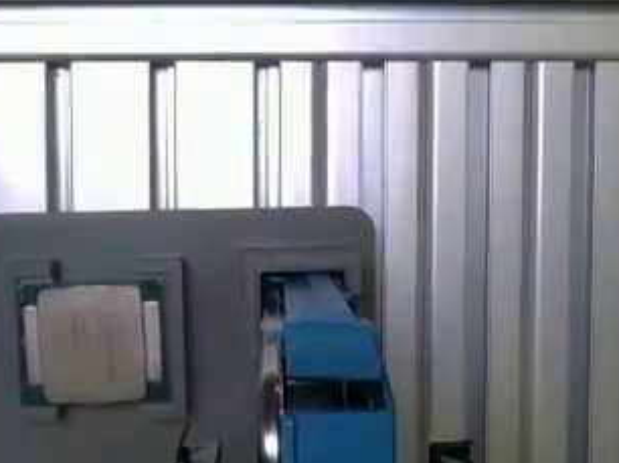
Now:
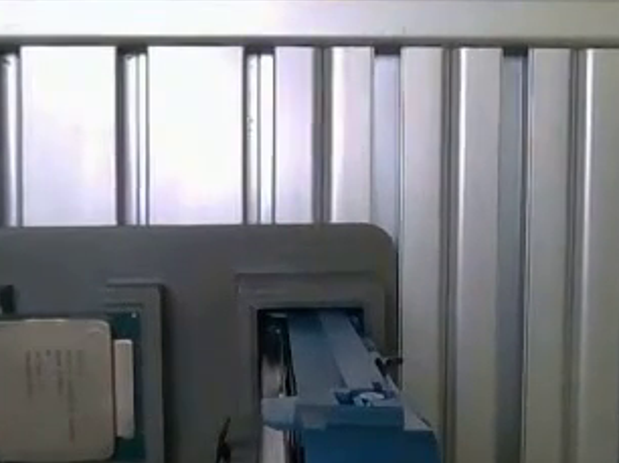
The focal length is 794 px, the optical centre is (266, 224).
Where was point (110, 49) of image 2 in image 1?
[144, 64]
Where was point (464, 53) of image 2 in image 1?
[438, 66]
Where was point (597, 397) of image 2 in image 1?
[550, 352]
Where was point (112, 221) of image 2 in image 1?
[145, 206]
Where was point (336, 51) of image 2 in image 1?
[331, 65]
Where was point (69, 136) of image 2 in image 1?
[110, 136]
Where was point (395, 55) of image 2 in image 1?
[379, 68]
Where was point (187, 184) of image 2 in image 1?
[207, 176]
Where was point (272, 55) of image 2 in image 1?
[278, 69]
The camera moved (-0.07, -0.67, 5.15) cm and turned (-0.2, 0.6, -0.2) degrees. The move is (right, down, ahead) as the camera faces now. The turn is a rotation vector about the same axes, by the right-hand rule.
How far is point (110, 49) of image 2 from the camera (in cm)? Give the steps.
Match in image 1: (144, 64)
Lens distortion: small
With the camera's turn undone = (144, 64) rotated by (0.2, -0.6, 0.2) degrees = (136, 60)
Shift in x = 136 - 110 = 26 px
Pixels from centre = 136 - 266 = -130 px
Depth = (focal length × move right - pixels from centre × move ahead) / shift = (794 × (-0.07) - (-130) × 5.15) / 26 = (-55.58 - (-669.5)) / 26 = 613.92 / 26 = 23.6 cm
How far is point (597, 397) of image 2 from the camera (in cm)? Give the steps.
Match in image 1: (550, 352)
Lens distortion: small
With the camera's turn undone = (550, 352) rotated by (0.2, -0.6, 0.2) degrees = (540, 350)
Shift in x = 540 - 597 = -57 px
Pixels from centre = 540 - 266 = 274 px
Depth = (focal length × move right - pixels from centre × move ahead) / shift = (794 × (-0.07) - 274 × 5.15) / (-57) = (-55.58 - 1411.1) / (-57) = -1466.68 / (-57) = 25.7 cm
